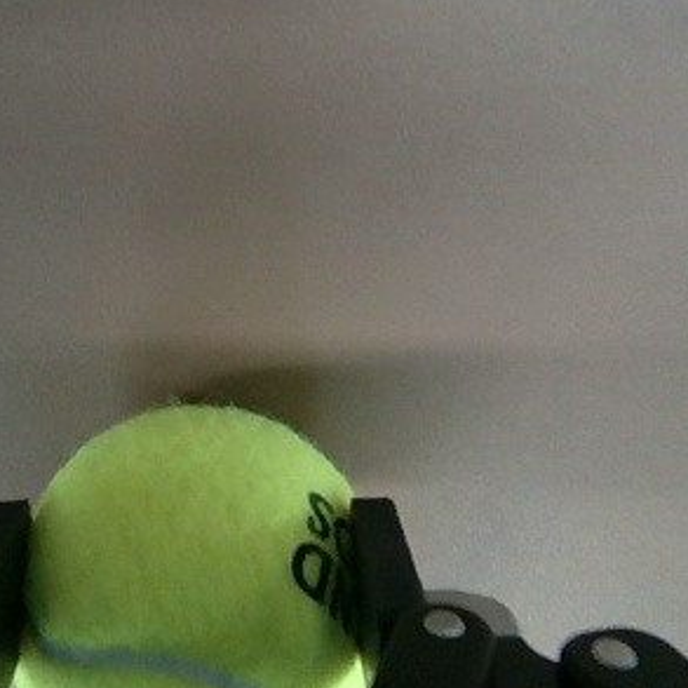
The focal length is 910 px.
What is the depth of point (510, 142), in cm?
15.2
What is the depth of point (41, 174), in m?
0.157
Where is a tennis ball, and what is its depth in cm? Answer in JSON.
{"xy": [189, 592], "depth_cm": 12.7}
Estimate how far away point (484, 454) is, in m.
0.182
